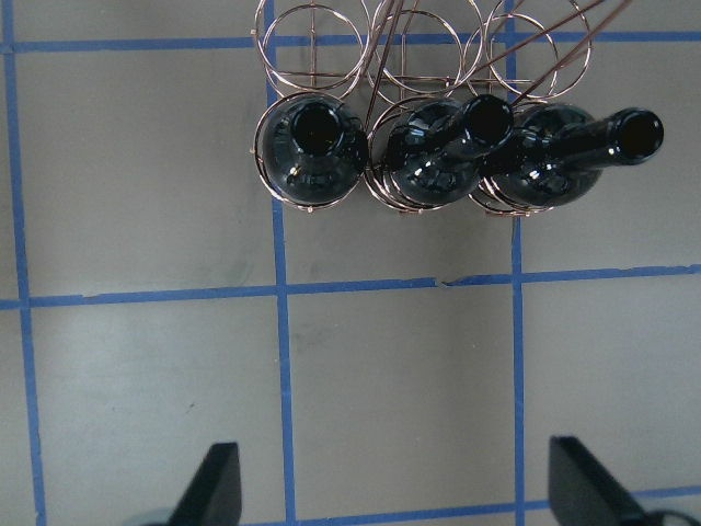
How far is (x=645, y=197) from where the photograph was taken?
0.519m

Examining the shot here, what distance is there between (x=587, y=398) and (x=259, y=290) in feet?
1.171

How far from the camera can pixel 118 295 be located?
19.18 inches

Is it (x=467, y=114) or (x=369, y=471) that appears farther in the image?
(x=369, y=471)

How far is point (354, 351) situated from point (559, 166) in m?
0.272

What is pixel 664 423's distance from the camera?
535 millimetres

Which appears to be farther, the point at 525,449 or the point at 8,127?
the point at 525,449

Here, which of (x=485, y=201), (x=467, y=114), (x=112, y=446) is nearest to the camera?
(x=467, y=114)

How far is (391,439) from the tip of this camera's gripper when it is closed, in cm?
37.8

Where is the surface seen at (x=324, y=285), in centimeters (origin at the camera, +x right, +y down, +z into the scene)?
(-3.2, 2.5, 50.1)

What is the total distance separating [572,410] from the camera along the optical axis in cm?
52.7

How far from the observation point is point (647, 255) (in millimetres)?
523

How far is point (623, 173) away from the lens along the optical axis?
515 mm

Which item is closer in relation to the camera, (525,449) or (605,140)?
(605,140)

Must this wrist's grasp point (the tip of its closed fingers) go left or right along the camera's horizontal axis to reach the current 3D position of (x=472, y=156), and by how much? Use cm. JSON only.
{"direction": "right", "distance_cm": 5.2}

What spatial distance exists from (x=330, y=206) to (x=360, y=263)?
2.53 inches

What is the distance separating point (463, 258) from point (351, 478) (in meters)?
0.251

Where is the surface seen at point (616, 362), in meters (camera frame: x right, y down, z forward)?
(0.270, 0.107, 0.527)

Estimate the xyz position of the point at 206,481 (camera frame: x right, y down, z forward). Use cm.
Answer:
(-3.6, 5.3, 12.0)

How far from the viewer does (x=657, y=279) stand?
1.722 feet

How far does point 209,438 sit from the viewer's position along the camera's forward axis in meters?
0.503

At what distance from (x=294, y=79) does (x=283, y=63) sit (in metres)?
0.019

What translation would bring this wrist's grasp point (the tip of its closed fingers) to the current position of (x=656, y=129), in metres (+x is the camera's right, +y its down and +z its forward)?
(0.141, -0.126, 0.095)

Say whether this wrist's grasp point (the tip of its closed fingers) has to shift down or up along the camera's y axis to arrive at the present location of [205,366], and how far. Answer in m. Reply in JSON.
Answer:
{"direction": "down", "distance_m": 0.045}

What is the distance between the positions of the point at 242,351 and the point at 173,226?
138mm

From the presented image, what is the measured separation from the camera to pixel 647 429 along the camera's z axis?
53.4 cm

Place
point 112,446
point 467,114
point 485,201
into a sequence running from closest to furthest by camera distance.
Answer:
point 467,114
point 485,201
point 112,446
